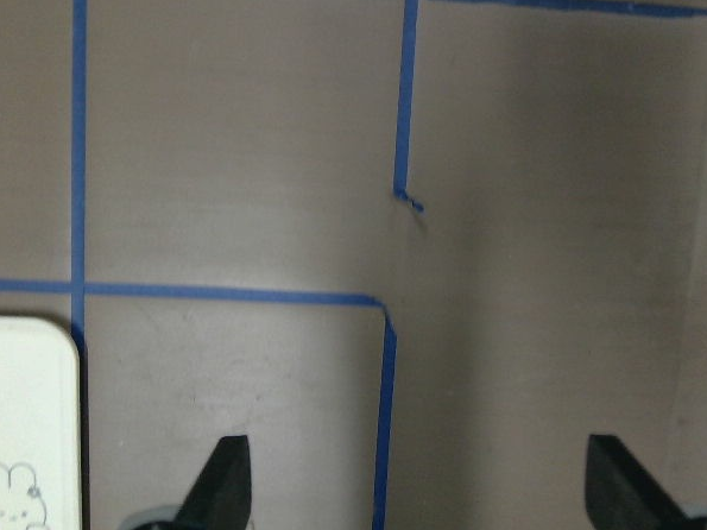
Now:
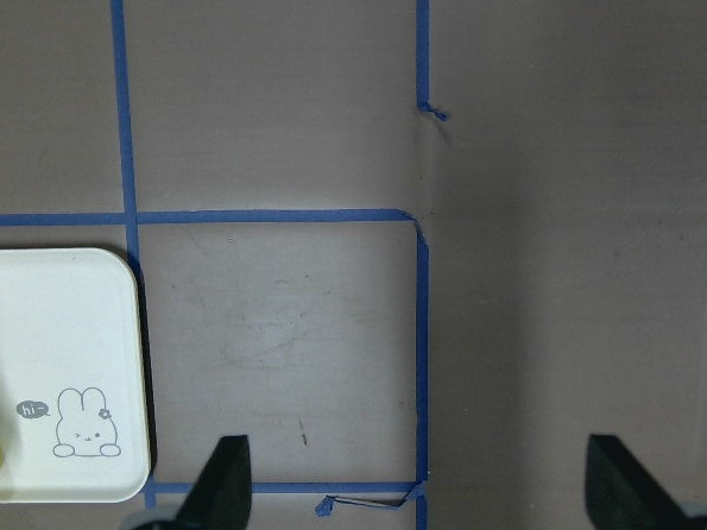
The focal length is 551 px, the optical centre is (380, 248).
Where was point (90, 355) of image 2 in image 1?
[23, 431]
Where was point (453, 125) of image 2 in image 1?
[428, 215]
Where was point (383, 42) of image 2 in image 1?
[362, 122]
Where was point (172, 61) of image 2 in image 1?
[135, 124]
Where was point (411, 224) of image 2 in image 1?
[380, 310]
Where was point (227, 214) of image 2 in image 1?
[184, 289]
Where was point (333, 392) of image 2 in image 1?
[286, 480]
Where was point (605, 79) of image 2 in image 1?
[586, 176]
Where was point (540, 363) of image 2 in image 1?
[502, 458]
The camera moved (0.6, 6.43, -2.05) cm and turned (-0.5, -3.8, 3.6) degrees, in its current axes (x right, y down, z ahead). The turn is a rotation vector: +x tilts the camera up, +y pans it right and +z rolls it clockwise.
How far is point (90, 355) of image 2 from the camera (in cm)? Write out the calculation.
In image 1: (23, 431)
Lens distortion: small
Without the rotation = (23, 431) rotated by (0.5, 3.8, -3.6) degrees = (85, 439)
Parallax in y = 439 - 355 = 84 px
Pixels from centre = 439 - 248 = 191 px
Depth = (focal length × move down - pixels from centre × move ahead) / parallax = (551 × 6.43 - 191 × (-2.05)) / 84 = (3542.93 - (-391.55)) / 84 = 3934.48 / 84 = 46.8 cm
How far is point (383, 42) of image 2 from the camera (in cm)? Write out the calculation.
In image 1: (362, 122)
Lens distortion: small
Without the rotation = (362, 122) rotated by (0.5, 3.8, -3.6) degrees = (390, 117)
Parallax in y = 117 - 42 = 75 px
Pixels from centre = 117 - 248 = -131 px
Depth = (focal length × move down - pixels from centre × move ahead) / parallax = (551 × 6.43 - (-131) × (-2.05)) / 75 = (3542.93 - 268.55) / 75 = 3274.38 / 75 = 43.7 cm
